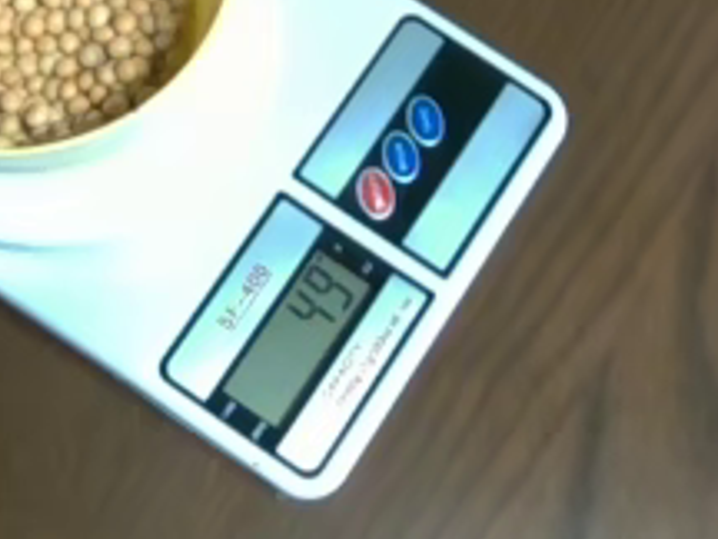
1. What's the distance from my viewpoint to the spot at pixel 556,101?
The depth is 35.8 centimeters.
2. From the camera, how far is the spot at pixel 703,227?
36.7 centimeters, roughly.
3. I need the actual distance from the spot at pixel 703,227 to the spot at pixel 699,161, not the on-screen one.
About 2.2 centimeters apart.
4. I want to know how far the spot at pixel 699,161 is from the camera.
Maybe 37.4 centimeters.
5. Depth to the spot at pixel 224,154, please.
I'd estimate 32.5 centimeters.
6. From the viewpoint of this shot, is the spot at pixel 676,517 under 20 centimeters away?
no
